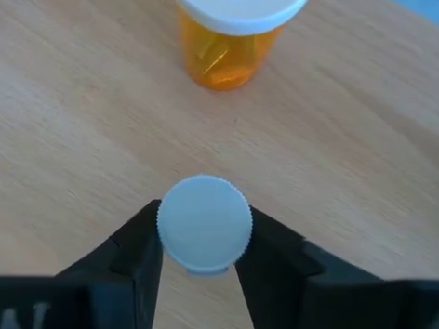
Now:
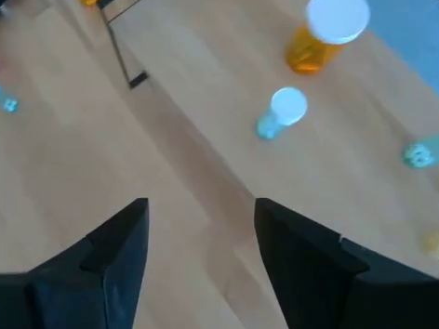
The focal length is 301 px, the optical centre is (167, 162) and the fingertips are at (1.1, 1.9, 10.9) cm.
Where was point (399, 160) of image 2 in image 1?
out of view
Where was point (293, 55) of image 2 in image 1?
[197, 61]
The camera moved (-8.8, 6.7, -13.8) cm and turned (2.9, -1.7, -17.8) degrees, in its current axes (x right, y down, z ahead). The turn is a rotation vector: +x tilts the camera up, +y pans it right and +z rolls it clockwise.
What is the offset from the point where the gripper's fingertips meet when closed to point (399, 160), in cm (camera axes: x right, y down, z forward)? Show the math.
Same point in image 1: out of view, so can't triangulate
Depth by eye ≈ 26.3 cm
Right of the camera ≈ 20.6 cm
Down from the camera ≈ -0.2 cm
From the fingertips = (right, down, depth) - fingertips = (20.6, -0.2, 26.3) - (1.1, 1.9, 10.9) = (19.5, -2.1, 15.4) cm
Would closing now pinch that exact spot? no
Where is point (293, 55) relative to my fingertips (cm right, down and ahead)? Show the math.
Same point in image 1: (197, 61)
Lens distortion: small
Without the rotation = (197, 61) rotated by (-2.9, 1.7, 17.8) degrees = (232, 92)
Disparity in x = 232 - 293 = -61 px
Pixels from centre = 232 - 167 = 65 px
Depth = (focal length · move right - pixels from centre · move ahead) / disparity = (301 · (-8.8) - 65 · (-13.8)) / (-61) = (-2648.8 - (-897)) / (-61) = -1751.8 / (-61) = 28.7 cm
Right of the camera ≈ 12.1 cm
Down from the camera ≈ -10.4 cm
From the fingertips = (right, down, depth) - fingertips = (12.1, -10.4, 28.7) - (1.1, 1.9, 10.9) = (11.0, -12.3, 17.8) cm
Would closing now pinch that exact spot? no
